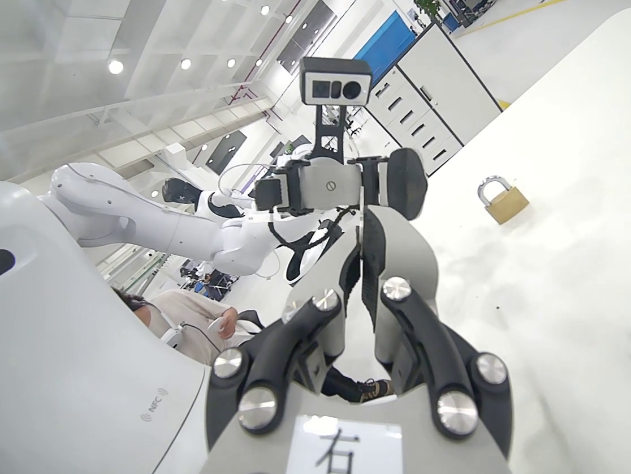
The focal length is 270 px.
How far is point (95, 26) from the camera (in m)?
2.647
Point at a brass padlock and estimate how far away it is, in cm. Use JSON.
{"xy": [510, 202], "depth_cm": 32.8}
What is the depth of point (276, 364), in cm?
6.7
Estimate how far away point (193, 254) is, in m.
0.502
